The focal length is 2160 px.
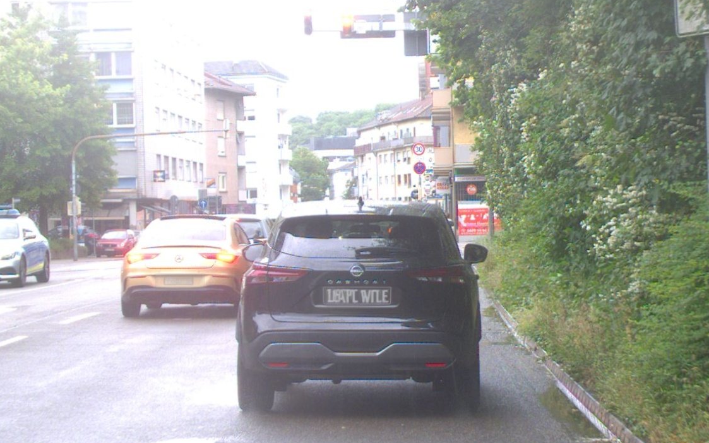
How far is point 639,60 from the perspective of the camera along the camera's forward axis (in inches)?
537

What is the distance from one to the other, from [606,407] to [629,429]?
1595 mm

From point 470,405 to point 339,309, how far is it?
114 centimetres

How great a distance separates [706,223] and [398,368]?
116 inches

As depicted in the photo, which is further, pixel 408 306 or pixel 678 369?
pixel 408 306

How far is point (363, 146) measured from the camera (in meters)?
15.1

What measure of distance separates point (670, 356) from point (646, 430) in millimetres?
510

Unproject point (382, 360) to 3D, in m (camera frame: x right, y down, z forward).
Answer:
(0.20, 0.97, 15.19)

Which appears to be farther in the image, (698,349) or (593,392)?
(593,392)

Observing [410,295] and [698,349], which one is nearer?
[698,349]

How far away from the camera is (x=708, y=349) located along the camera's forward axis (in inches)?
512

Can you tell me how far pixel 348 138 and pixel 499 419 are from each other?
2.24 metres

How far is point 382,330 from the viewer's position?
1523 cm

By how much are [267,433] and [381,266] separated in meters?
1.41

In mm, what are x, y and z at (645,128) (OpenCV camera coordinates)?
(1900, -603, 14069)

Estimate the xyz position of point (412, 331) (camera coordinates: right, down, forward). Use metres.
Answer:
(0.41, 0.77, 15.29)

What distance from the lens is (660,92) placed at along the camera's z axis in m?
14.0

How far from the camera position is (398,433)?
15.2 m

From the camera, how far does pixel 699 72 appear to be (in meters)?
13.0

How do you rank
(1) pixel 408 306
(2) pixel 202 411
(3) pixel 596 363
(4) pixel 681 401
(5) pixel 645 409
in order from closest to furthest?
1. (4) pixel 681 401
2. (5) pixel 645 409
3. (1) pixel 408 306
4. (2) pixel 202 411
5. (3) pixel 596 363

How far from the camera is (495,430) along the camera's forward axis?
15068 mm

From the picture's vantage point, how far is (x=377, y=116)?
50.3 ft

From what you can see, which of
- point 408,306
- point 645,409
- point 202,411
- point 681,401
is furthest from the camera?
point 202,411
